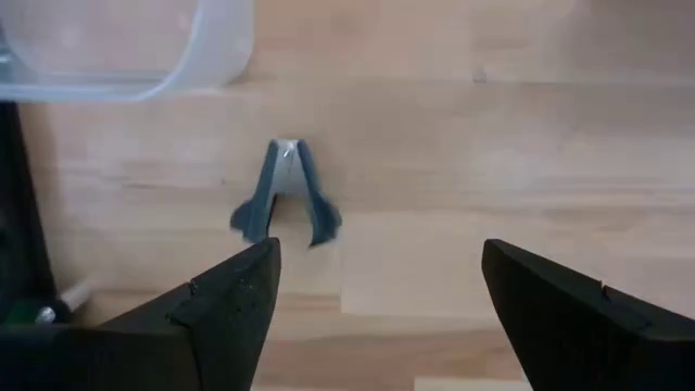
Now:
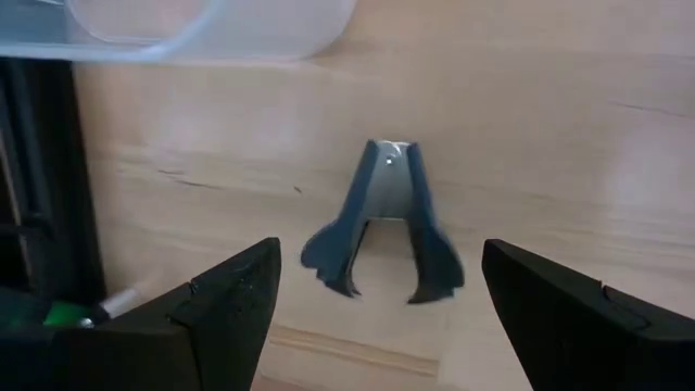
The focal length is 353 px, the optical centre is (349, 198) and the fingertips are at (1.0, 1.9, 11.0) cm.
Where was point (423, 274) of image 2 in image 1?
[316, 226]
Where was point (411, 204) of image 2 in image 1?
[303, 181]
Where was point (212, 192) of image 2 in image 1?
[151, 191]
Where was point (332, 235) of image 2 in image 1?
[252, 206]
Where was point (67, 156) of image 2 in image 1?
[14, 174]
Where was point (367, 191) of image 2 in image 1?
[273, 176]
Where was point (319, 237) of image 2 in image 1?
[242, 209]
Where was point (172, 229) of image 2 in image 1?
[117, 226]
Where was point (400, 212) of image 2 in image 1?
[296, 187]
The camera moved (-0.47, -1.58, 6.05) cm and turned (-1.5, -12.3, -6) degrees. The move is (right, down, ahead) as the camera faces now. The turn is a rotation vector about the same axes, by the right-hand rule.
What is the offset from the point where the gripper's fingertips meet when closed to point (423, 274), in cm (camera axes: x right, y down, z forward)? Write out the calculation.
In image 1: (316, 226)
Lens distortion: small
With the camera's turn undone = (316, 226) rotated by (1.5, 12.3, 6) degrees = (390, 217)
Parallax in y = 217 - 274 = -57 px
Pixels from centre = 217 - 198 = 19 px
Depth = (focal length * move down - pixels from centre * move ahead) / parallax = (353 * (-1.58) - 19 * 6.05) / (-57) = (-557.74 - 114.95) / (-57) = -672.69 / (-57) = 11.8 cm
Right of the camera = (x - centre x) * depth / focal length = (423 - 349) * 11.8 / 353 = 2.5 cm
Down from the camera = (y - centre y) * depth / focal length = (274 - 198) * 11.8 / 353 = 2.5 cm
Offset = (right, down, depth) - fingertips = (2.5, 2.5, 11.8) - (1.0, 1.9, 11.0) = (1.5, 0.6, 0.8) cm
Between the fingers? maybe
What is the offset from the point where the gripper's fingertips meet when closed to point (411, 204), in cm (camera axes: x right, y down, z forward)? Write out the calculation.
In image 1: (303, 181)
Lens distortion: small
With the camera's turn undone = (303, 181) rotated by (1.5, 12.3, 6) degrees = (381, 171)
Parallax in y = 171 - 204 = -33 px
Pixels from centre = 171 - 198 = -27 px
Depth = (focal length * move down - pixels from centre * move ahead) / parallax = (353 * (-1.58) - (-27) * 6.05) / (-33) = (-557.74 - (-163.35)) / (-33) = -394.39 / (-33) = 12.0 cm
Right of the camera = (x - centre x) * depth / focal length = (411 - 349) * 12.0 / 353 = 2.1 cm
Down from the camera = (y - centre y) * depth / focal length = (204 - 198) * 12.0 / 353 = 0.2 cm
Offset = (right, down, depth) - fingertips = (2.1, 0.2, 12.0) - (1.0, 1.9, 11.0) = (1.1, -1.7, 1.0) cm
Between the fingers? no
